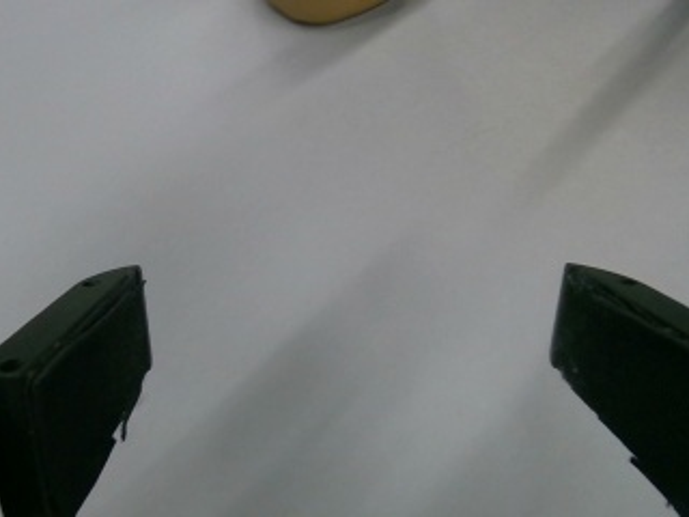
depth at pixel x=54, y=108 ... 192 mm
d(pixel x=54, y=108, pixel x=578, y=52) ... 240 mm
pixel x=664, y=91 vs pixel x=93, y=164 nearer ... pixel x=93, y=164
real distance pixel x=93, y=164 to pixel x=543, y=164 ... 182 mm
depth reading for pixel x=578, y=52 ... 227 mm
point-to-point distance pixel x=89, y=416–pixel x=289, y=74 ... 179 mm
